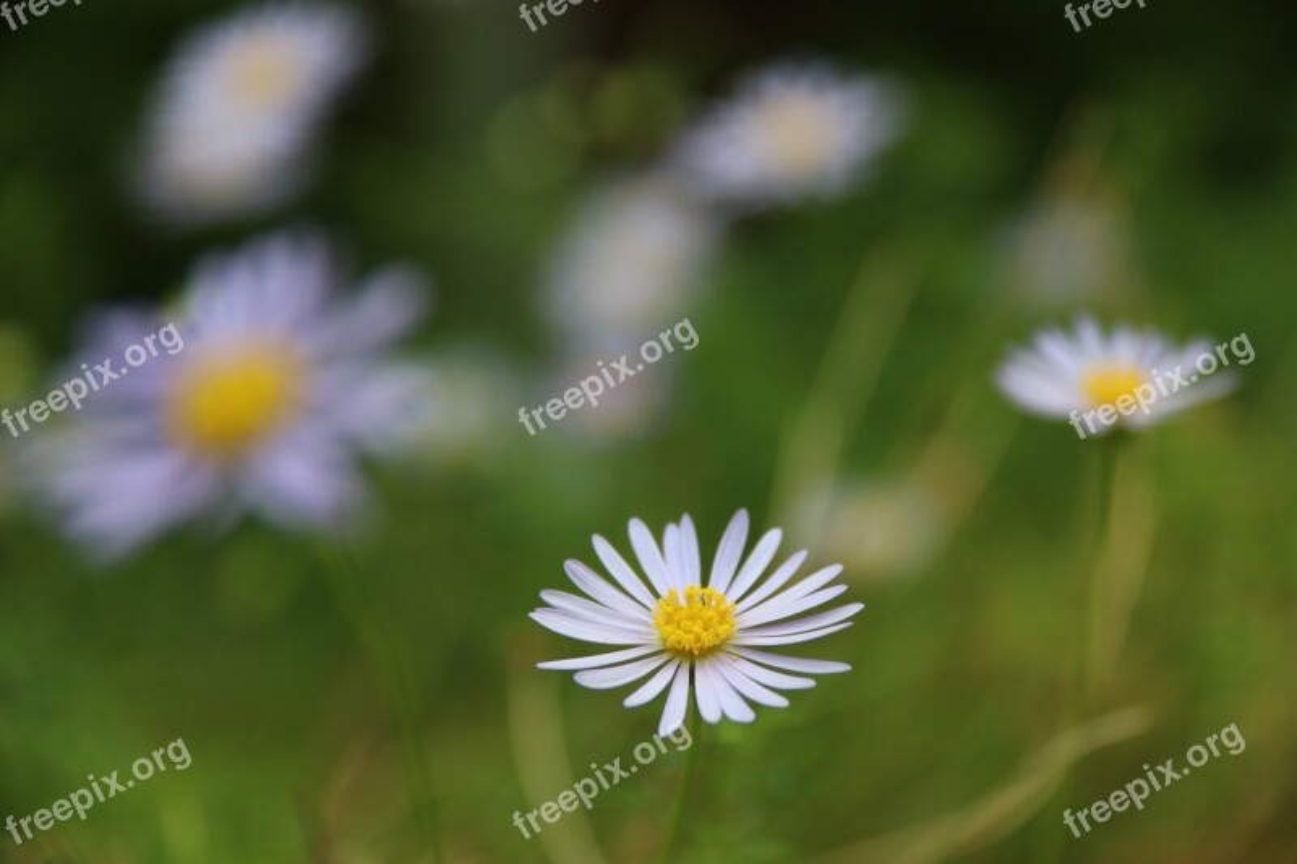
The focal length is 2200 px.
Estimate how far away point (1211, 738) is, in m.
0.160
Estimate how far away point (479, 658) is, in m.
0.201
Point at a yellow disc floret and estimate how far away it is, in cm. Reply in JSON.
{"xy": [234, 401], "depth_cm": 14.7}
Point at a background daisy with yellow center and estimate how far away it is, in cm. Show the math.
Position in the image: (240, 404)
Edge pixels: (52, 508), (422, 300)
Size in the image = sqrt((422 - 52)**2 + (508 - 300)**2) = 424 px
Physical size ~ 2.8 cm
Depth = focal length * physical size / size in the image = 2200 * 2.8 / 424 = 14.5 cm
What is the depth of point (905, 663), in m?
0.177
